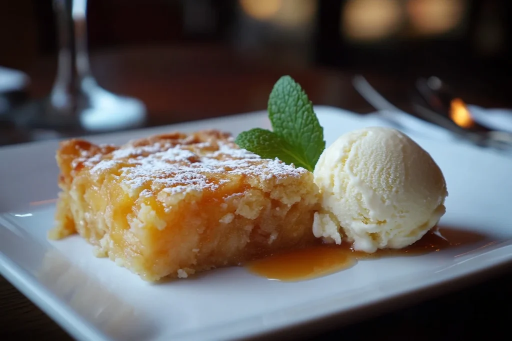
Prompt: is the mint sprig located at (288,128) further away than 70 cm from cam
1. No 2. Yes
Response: 1. No

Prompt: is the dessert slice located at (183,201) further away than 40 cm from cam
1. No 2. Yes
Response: 1. No

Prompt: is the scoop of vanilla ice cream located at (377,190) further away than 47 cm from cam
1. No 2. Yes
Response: 1. No

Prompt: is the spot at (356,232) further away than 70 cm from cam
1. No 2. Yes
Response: 1. No

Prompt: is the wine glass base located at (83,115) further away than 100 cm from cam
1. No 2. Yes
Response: 1. No

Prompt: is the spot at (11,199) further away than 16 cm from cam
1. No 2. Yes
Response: 2. Yes

